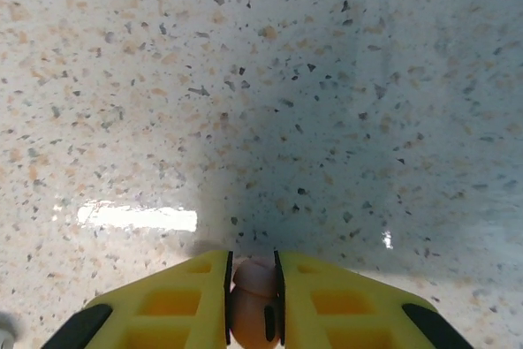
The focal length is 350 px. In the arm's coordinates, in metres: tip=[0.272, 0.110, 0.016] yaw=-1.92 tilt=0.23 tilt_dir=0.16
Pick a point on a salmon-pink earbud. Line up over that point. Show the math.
Salmon-pink earbud: at (250, 300)
Where the gripper would land: (254, 268)
Error right in the image ≈ 0.000 m
Error up in the image ≈ -0.002 m
Image right, in the arm's axes = (cos(yaw), sin(yaw)) = (cos(-1.92), sin(-1.92)) = (-0.342, -0.940)
Image up, in the arm's axes = (-sin(yaw), cos(yaw)) = (0.940, -0.342)
Move = error right * image right + error up * image up = 0.000 * (-0.342, -0.940) + (-0.002) * (0.940, -0.342) = (-0.002, 0.001) m
Target = tip + move = (0.272, 0.110) + (-0.002, 0.001) = (0.270, 0.111) m
Length of the move = sqrt((-0.002)^2 + 0.001^2) = 0.002 m
Lined up before the move (within 0.02 m)? 0.002 < 0.02, so yes
